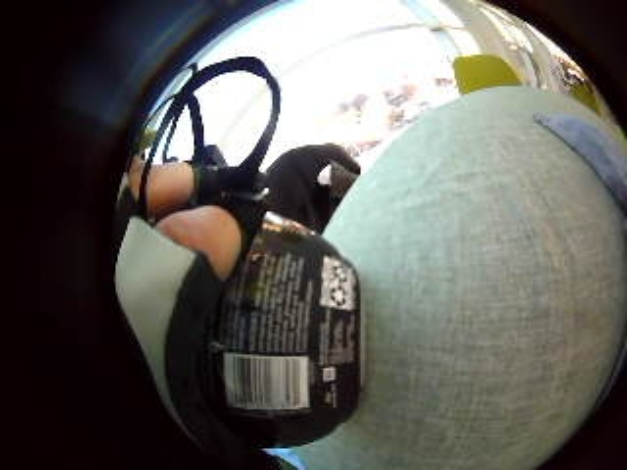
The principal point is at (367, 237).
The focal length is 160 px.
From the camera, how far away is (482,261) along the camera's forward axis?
6.7 cm

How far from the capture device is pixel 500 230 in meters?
0.067

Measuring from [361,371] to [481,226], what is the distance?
0.107 m

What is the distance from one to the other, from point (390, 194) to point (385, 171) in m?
0.059

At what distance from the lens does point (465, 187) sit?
9.7 cm

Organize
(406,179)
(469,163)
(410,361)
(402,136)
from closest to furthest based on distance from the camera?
(410,361) → (469,163) → (406,179) → (402,136)

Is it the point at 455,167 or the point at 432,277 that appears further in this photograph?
the point at 455,167

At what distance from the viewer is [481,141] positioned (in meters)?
0.106

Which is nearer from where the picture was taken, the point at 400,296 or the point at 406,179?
the point at 400,296

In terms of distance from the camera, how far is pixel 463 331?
56 millimetres

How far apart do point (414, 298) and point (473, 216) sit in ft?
0.197

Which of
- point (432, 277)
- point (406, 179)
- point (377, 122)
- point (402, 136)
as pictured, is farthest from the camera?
point (377, 122)

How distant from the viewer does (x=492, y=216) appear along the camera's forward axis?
73 mm

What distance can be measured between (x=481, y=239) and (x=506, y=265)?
2.1cm

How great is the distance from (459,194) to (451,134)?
103mm

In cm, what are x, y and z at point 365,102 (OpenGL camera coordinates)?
(-4.4, 274.4, -252.4)

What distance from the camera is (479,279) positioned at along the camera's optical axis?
64 millimetres

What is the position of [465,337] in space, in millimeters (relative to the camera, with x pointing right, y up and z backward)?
(44, -45, -53)

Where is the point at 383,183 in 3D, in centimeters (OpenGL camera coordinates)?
(1.8, 6.3, -18.0)

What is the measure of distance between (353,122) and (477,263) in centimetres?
357.0

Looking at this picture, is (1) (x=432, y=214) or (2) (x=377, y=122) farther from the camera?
(2) (x=377, y=122)

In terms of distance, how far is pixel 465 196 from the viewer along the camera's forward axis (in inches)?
3.69

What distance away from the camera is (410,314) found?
78 mm
